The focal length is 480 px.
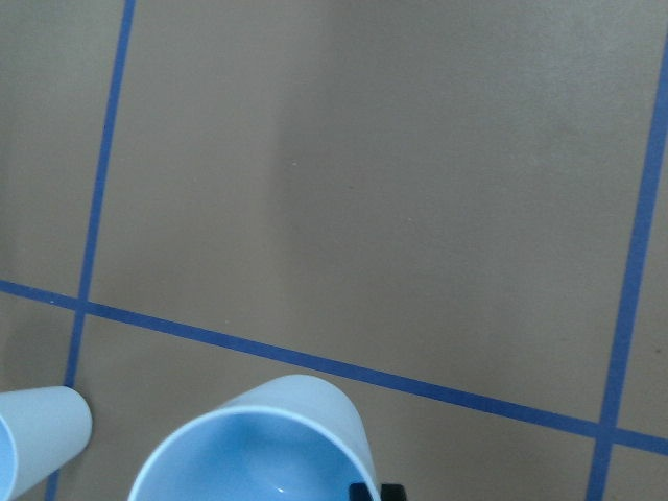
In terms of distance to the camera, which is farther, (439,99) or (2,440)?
(2,440)

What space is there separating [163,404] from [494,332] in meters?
0.252

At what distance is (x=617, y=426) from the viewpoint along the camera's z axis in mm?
298

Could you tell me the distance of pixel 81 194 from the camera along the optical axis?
397mm

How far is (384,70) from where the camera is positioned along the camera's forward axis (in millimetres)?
340

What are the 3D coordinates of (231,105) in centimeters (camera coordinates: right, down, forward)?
(-7.9, -10.9, 36.8)

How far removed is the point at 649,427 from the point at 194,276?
1.058 feet

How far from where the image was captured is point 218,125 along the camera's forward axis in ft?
1.212

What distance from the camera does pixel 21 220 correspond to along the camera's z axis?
411 mm

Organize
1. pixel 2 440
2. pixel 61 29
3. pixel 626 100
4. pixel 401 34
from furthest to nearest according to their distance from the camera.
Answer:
pixel 61 29 → pixel 2 440 → pixel 401 34 → pixel 626 100

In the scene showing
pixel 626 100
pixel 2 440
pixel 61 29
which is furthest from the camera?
pixel 61 29

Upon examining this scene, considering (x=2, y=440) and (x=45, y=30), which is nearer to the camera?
(x=2, y=440)

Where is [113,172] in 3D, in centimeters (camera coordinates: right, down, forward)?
(-17.9, -6.2, 39.0)

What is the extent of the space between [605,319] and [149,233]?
0.331 metres

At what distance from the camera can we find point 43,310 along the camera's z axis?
1.319 ft

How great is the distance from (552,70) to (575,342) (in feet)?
0.580

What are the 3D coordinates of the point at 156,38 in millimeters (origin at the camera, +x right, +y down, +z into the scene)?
(-143, -169, 385)

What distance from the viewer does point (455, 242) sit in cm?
32.5

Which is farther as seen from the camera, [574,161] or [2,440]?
[2,440]

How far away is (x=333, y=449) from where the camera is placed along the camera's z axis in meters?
0.214

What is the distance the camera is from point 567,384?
1.003 ft

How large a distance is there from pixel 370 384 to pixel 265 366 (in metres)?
0.078

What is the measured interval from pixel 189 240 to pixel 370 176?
0.148 m
